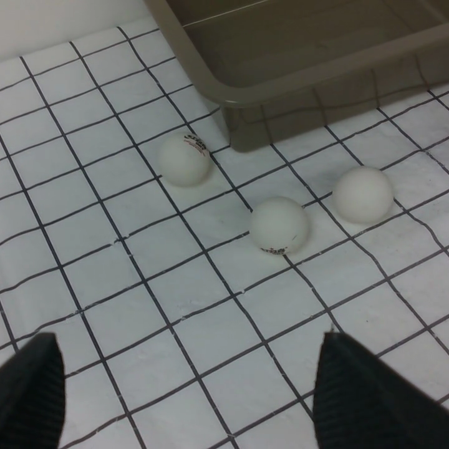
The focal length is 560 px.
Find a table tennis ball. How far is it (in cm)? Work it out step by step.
Pixel: (278, 223)
Edges: (251, 222), (308, 229)
Size in pixels = √((308 - 251)² + (229 - 222)²) = 57 px
Physical size ≈ 3.9 cm
Distance from the camera = focal length × physical size / size in pixels = 560 × 3.9 / 57 = 38.3 cm
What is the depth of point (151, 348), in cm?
36.5
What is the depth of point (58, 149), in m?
0.465
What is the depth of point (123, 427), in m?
0.338
